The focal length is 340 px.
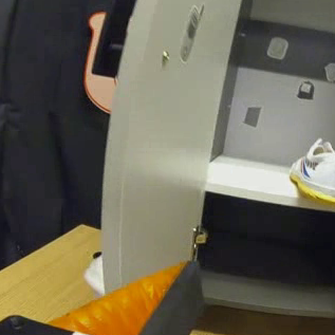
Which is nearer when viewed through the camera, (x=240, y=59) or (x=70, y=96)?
(x=240, y=59)

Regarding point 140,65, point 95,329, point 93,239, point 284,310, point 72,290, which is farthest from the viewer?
point 93,239

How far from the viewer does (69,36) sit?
35.22 inches

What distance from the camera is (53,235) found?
1.027 m

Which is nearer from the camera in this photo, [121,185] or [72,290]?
[121,185]

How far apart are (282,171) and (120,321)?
0.544 metres

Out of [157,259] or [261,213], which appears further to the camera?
[261,213]

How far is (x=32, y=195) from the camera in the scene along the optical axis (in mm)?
966

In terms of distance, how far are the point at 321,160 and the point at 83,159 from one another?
739 mm

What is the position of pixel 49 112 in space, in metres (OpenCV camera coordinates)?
(-0.357, -0.162, 0.949)

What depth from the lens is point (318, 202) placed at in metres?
0.404

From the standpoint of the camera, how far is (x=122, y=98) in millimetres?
200

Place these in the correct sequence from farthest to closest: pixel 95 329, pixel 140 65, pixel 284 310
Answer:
pixel 284 310 > pixel 140 65 > pixel 95 329

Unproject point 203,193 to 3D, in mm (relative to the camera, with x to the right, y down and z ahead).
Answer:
(47, 39, 452)

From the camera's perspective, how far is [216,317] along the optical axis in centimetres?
55.5

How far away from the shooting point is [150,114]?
9.01 inches

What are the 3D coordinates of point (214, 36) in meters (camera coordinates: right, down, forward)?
(0.043, -0.152, 0.321)

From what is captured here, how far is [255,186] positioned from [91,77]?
0.617 m

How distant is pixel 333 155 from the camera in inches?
14.96

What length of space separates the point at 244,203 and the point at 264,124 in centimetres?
19.5

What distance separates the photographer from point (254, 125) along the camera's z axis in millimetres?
690

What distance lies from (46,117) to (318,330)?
89.2 cm

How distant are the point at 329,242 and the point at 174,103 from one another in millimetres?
577
